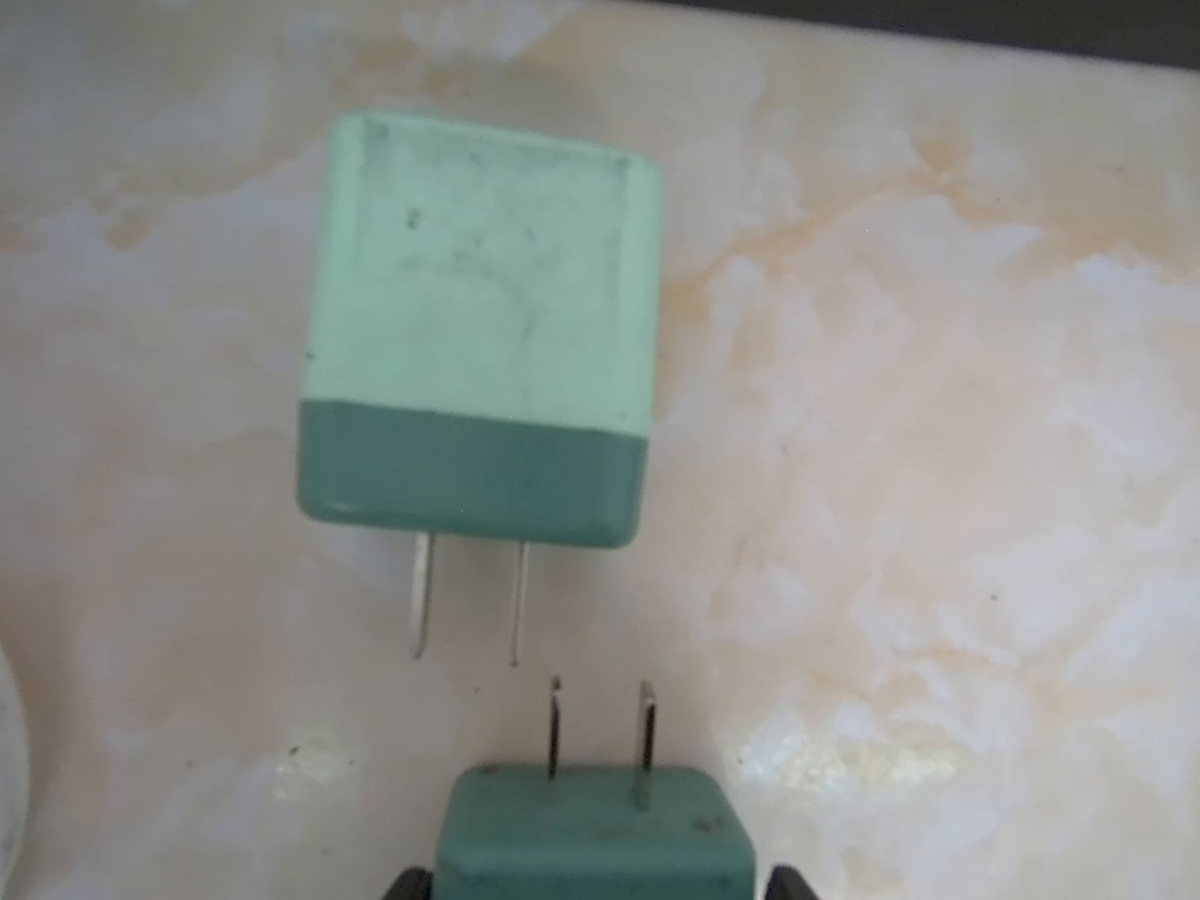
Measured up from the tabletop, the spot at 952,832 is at 0.0 centimetres.
